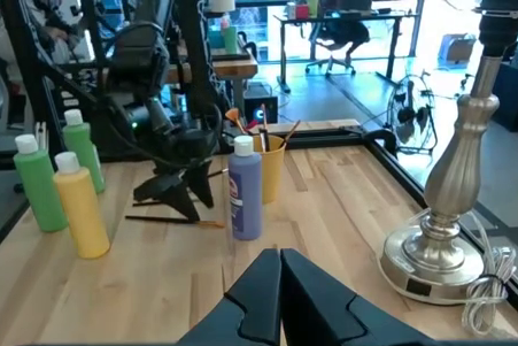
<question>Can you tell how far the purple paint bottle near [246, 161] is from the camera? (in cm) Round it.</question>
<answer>Roughly 53cm.</answer>
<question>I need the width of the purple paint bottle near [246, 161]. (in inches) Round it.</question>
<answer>Looks like 2in.</answer>
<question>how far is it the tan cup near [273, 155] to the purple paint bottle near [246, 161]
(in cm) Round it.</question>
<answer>approx 12cm</answer>
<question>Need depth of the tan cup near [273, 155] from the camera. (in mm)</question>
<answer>638mm.</answer>
